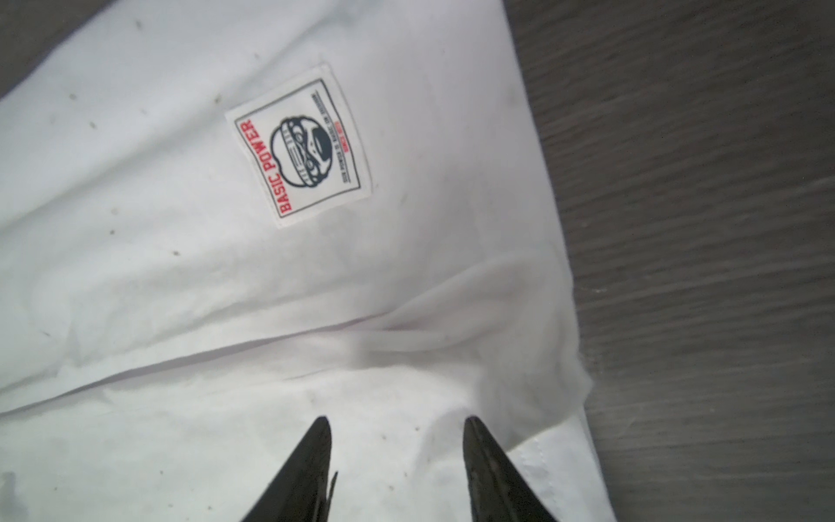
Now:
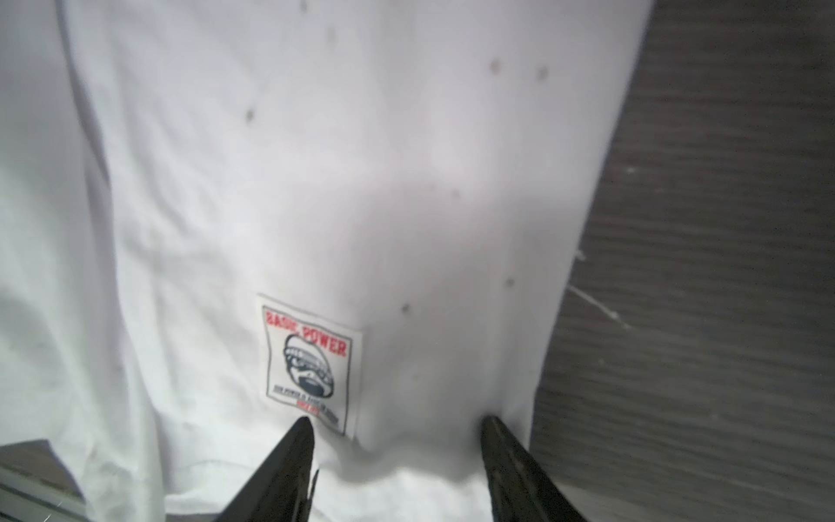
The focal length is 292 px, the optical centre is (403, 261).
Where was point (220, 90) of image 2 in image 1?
out of view
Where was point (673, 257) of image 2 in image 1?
out of view
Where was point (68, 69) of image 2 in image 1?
out of view
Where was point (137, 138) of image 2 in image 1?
out of view
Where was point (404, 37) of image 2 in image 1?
out of view
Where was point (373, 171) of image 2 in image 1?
out of view
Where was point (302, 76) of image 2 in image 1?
out of view
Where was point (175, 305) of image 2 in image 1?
out of view
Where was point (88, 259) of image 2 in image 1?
out of view
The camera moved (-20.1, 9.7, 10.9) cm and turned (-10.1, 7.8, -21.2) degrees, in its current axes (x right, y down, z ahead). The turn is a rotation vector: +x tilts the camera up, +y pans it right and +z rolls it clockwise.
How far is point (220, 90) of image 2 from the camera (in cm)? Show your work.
Match in image 1: out of view, so can't triangulate
Estimated depth ≈ 7.0 cm
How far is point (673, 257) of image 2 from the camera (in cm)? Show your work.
Match in image 1: out of view, so can't triangulate
Estimated depth ≈ 6.8 cm
